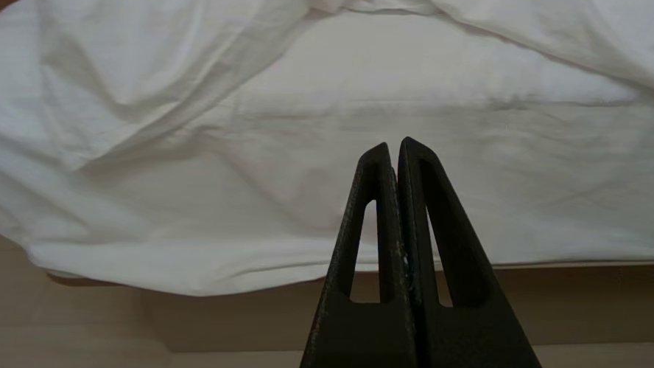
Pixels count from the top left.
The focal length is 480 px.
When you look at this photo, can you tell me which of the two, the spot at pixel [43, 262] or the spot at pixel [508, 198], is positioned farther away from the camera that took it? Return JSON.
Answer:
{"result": "spot at pixel [43, 262]"}
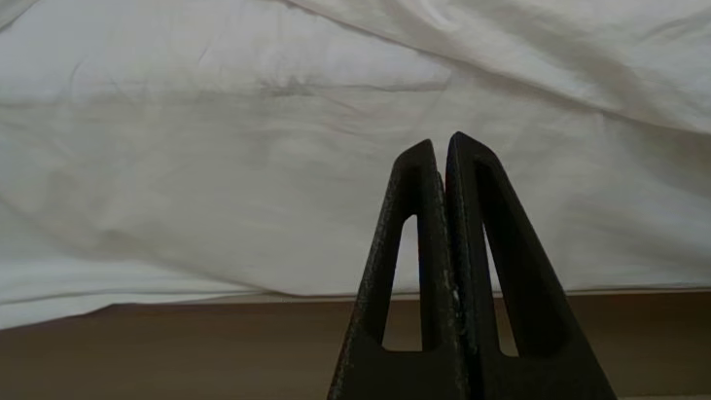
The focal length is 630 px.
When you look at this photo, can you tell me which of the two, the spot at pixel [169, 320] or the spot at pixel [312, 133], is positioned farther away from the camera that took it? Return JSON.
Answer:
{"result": "spot at pixel [169, 320]"}
